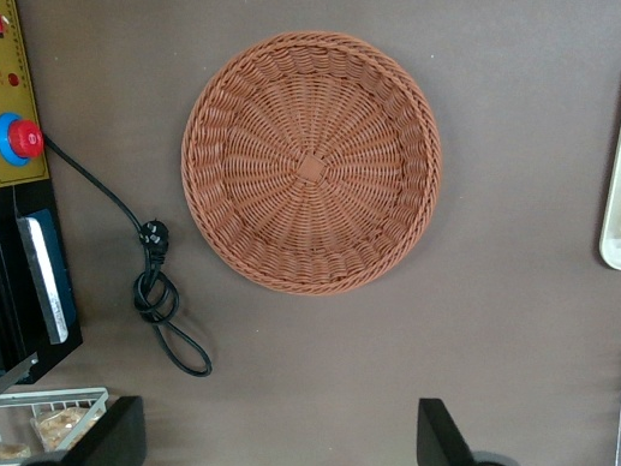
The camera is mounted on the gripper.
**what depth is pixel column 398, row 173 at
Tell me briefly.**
Pixel column 398, row 173 sits 0.559 meters from the camera.

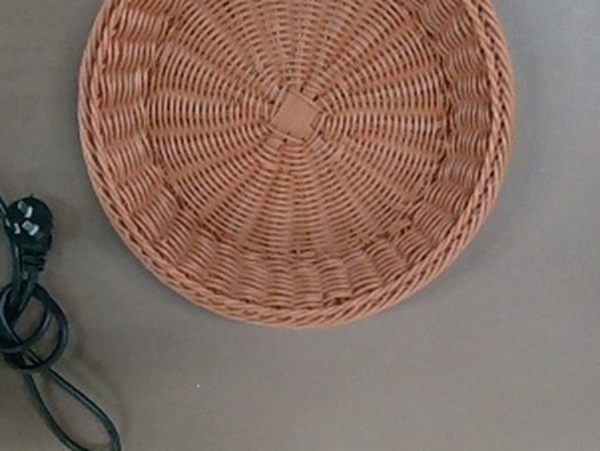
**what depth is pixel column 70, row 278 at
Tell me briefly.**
Pixel column 70, row 278 sits 0.611 meters from the camera.

